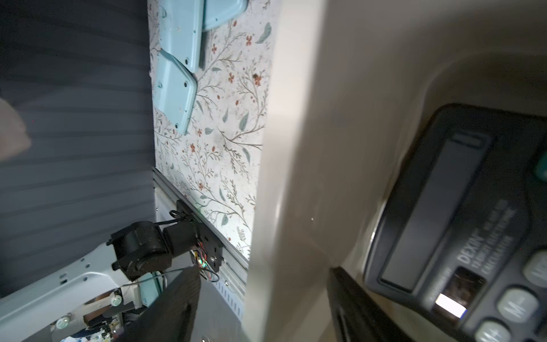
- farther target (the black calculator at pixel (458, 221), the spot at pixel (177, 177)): spot at pixel (177, 177)
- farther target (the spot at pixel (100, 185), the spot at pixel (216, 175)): spot at pixel (100, 185)
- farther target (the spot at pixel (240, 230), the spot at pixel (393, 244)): spot at pixel (240, 230)
